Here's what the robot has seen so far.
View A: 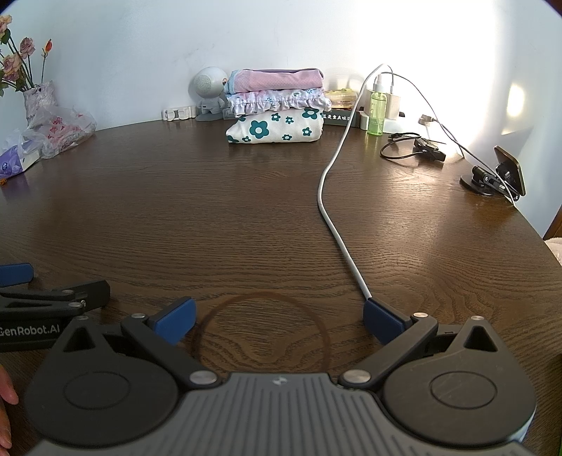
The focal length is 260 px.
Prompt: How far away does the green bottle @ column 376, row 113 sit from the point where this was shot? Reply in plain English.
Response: The range from the camera to the green bottle @ column 376, row 113 is 0.455 m.

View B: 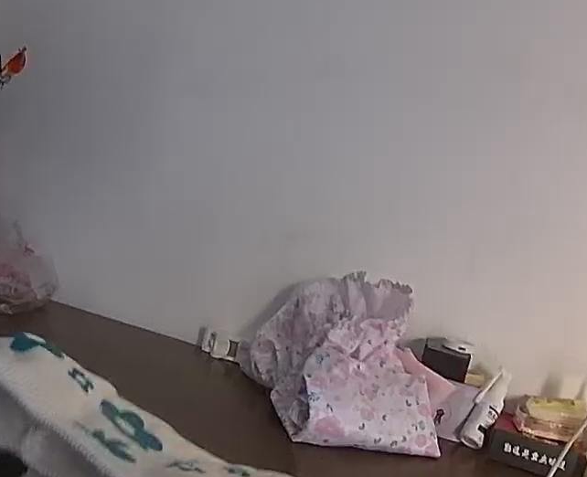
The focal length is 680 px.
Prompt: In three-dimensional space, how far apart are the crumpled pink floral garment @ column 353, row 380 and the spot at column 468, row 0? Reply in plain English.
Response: A straight line from the crumpled pink floral garment @ column 353, row 380 to the spot at column 468, row 0 would be 0.505 m long.

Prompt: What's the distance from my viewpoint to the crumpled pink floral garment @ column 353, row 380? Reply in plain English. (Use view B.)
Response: The camera's distance to the crumpled pink floral garment @ column 353, row 380 comes out to 0.635 m.

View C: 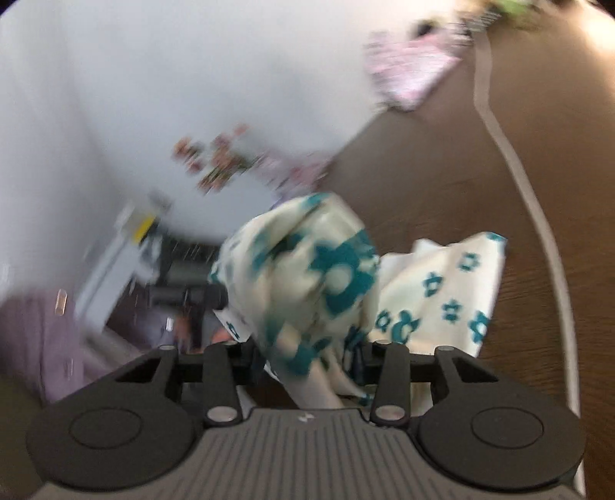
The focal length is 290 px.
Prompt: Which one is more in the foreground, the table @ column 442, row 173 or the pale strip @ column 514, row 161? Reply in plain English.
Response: Between the table @ column 442, row 173 and the pale strip @ column 514, row 161, the one closer to the camera is the pale strip.

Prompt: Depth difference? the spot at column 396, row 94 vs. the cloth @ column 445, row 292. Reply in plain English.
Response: In this image, the spot at column 396, row 94 is behind the cloth @ column 445, row 292 by roughly 0.305 m.

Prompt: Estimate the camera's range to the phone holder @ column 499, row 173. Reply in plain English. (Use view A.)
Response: Relative to the camera, the phone holder @ column 499, row 173 sits at a depth of 0.298 m.

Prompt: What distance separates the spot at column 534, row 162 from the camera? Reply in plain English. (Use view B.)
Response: The camera is separated from the spot at column 534, row 162 by 0.782 m.

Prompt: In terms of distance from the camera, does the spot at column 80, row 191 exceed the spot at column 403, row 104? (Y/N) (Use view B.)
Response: Y.

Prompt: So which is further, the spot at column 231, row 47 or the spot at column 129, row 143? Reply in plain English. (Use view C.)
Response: Between the spot at column 231, row 47 and the spot at column 129, row 143, the object deeper in the scene is the spot at column 129, row 143.

